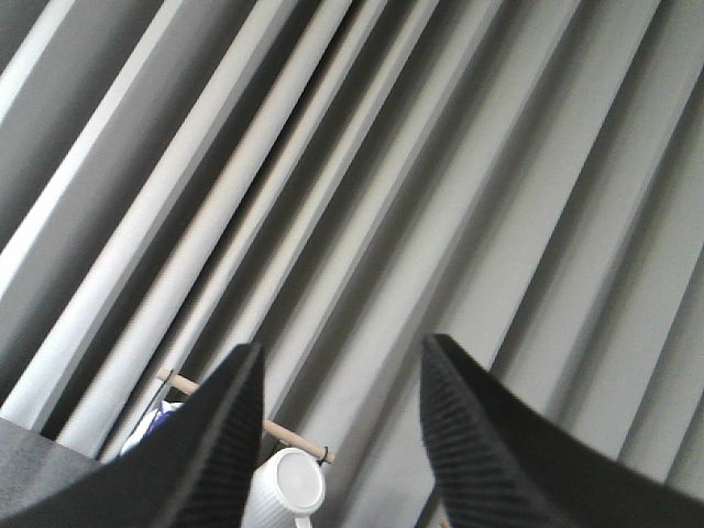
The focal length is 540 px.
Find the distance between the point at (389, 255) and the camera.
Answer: The depth is 914 mm.
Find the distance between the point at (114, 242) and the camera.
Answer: The depth is 765 mm.
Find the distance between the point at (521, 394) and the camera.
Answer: The depth is 953 mm.
